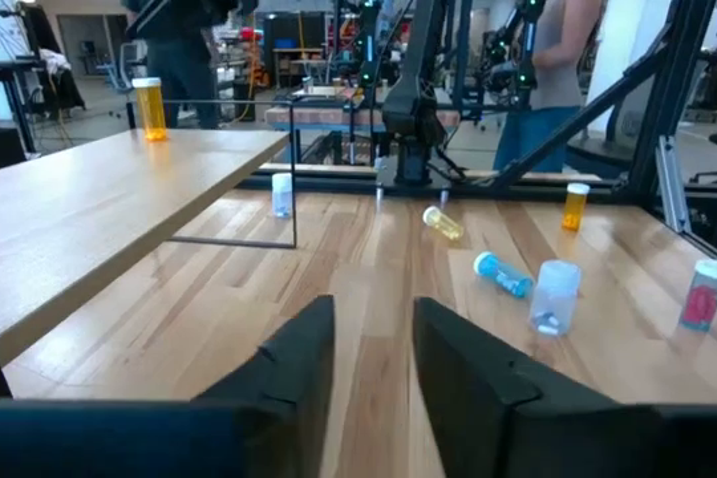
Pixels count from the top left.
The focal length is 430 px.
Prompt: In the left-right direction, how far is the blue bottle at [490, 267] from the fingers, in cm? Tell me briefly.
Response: Estimate: 15.2 cm right.

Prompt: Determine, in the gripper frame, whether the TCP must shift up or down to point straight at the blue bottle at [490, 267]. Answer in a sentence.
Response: Shift down.

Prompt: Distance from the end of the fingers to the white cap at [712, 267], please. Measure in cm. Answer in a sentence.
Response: The gap is 40.6 cm.

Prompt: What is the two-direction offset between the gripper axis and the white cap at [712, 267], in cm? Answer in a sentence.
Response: The gripper should go 31.1 cm right and 9.1 cm down.

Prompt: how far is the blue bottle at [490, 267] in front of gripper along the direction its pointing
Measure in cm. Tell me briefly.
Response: About 33.7 cm, forward only.

